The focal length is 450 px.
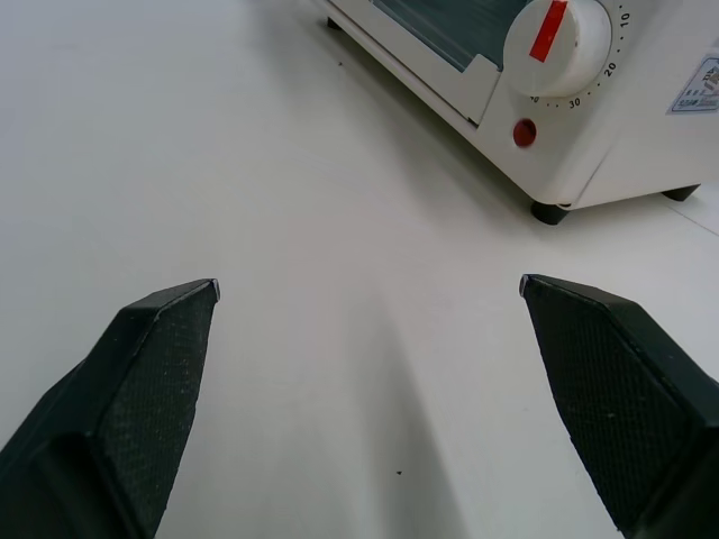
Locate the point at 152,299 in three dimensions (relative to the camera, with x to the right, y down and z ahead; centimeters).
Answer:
(-3.7, 0.6, 8.2)

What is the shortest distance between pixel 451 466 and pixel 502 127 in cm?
16.9

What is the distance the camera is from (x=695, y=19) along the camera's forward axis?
0.169 m

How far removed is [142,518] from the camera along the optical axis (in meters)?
0.064

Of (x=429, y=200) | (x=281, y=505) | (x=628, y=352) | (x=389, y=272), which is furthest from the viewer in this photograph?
(x=429, y=200)

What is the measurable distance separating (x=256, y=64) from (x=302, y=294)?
0.786ft

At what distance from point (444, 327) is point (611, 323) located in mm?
97

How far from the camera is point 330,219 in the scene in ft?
0.682

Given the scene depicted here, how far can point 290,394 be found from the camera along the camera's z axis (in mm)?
136

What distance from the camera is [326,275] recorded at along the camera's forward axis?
0.179 meters

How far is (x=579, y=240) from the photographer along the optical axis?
227mm

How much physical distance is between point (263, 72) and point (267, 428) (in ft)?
0.916

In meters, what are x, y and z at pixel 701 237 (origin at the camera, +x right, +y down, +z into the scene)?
(0.200, -0.018, 0.251)

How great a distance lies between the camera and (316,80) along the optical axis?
1.080 feet

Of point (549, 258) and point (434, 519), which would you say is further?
point (549, 258)

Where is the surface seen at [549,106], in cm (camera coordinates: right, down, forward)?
(8.9, -7.4, 19.9)

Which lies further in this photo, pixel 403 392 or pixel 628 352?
pixel 403 392

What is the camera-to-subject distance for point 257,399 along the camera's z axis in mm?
132

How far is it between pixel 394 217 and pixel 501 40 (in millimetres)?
103

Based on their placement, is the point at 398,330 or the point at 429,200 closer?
the point at 398,330

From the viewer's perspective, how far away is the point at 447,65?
253 millimetres

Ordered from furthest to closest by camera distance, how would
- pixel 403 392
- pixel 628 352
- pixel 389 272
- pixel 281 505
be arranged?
pixel 389 272, pixel 403 392, pixel 281 505, pixel 628 352

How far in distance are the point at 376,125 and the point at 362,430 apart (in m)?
0.215
